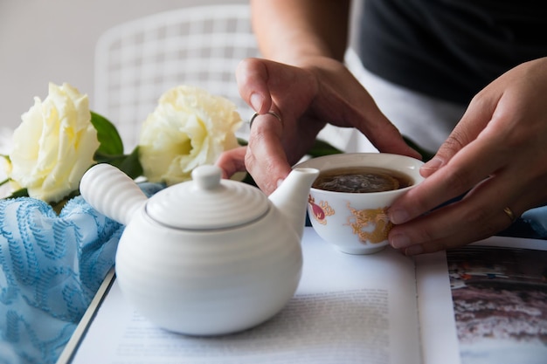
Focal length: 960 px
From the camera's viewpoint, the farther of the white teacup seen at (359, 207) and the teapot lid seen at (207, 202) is the white teacup.
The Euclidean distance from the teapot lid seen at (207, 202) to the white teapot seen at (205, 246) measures 3.1 cm.
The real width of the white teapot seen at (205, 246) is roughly 11.4 cm.
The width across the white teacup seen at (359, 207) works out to 9.2 cm.
